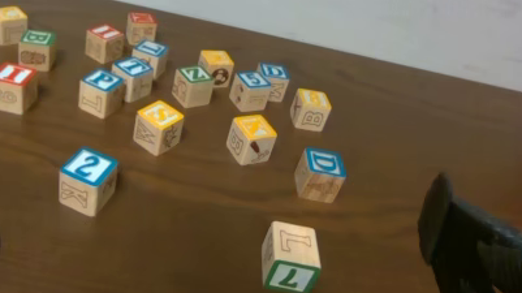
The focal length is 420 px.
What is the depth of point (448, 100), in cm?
56.5
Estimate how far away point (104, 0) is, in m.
0.604
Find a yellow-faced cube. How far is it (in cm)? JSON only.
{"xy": [160, 120], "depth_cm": 34.9}
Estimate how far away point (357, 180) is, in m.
0.388
